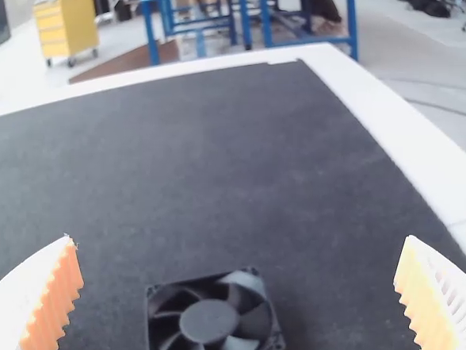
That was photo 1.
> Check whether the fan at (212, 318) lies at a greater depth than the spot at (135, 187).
no
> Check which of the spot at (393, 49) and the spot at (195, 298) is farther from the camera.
the spot at (393, 49)
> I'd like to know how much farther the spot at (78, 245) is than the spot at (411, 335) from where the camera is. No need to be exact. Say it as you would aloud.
fifteen centimetres
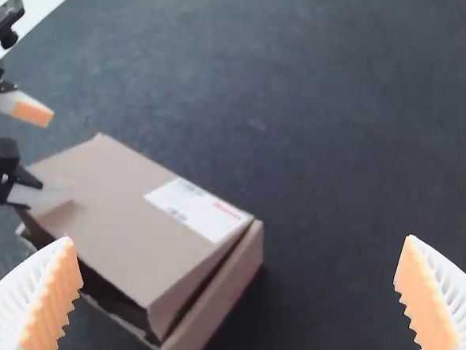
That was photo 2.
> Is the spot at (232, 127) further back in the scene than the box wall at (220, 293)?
yes
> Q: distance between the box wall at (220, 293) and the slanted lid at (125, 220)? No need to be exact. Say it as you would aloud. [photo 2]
nine centimetres
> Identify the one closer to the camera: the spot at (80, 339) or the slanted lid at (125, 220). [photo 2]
the slanted lid at (125, 220)
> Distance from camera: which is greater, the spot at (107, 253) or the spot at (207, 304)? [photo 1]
the spot at (107, 253)
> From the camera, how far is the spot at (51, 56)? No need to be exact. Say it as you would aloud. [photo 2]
sixty-one centimetres
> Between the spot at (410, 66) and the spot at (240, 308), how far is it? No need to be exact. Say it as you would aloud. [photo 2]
forty centimetres
